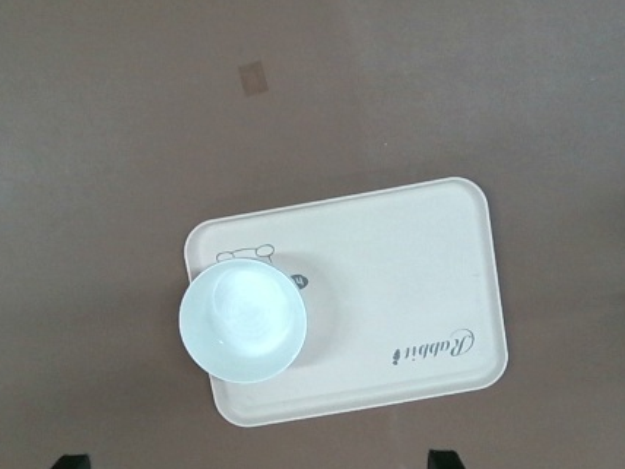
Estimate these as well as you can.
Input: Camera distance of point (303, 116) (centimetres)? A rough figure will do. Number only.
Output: 56
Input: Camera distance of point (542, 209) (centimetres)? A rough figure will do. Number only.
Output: 57
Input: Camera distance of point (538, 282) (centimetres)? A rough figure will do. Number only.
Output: 58
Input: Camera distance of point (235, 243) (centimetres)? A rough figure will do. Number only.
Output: 57
